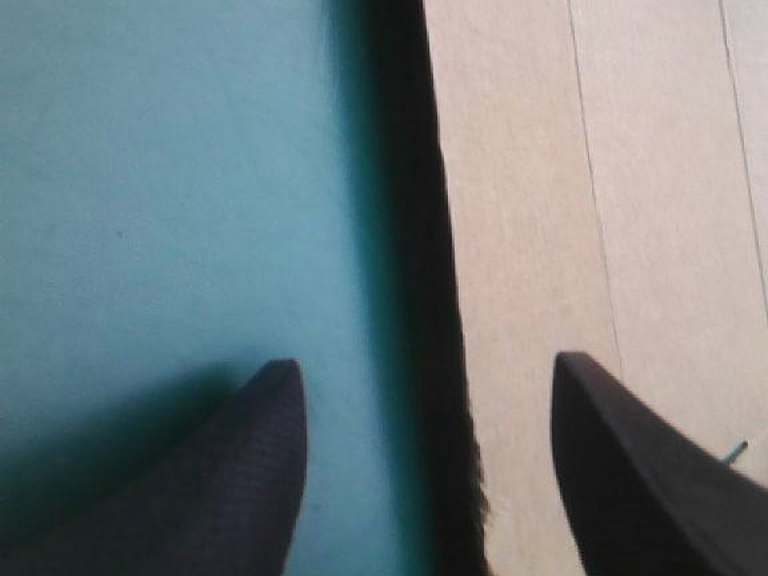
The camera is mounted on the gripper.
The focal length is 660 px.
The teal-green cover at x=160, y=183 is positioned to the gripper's left.
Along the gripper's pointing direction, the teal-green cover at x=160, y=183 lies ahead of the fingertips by 1.1 cm.
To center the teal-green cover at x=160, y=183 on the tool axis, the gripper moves 4.7 cm to the left and 3.8 cm up.
